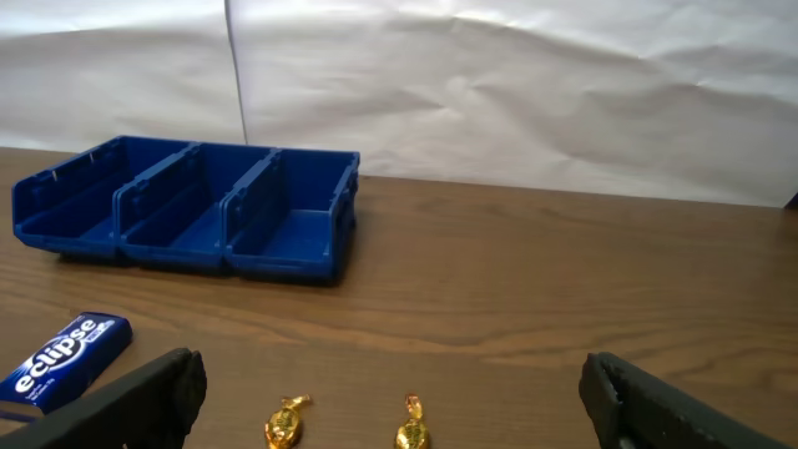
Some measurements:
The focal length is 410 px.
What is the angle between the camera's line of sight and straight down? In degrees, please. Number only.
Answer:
60
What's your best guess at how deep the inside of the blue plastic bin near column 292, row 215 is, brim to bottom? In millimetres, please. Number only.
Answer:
78
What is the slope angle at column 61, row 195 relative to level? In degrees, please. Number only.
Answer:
86
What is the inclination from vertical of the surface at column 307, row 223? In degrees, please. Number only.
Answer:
89
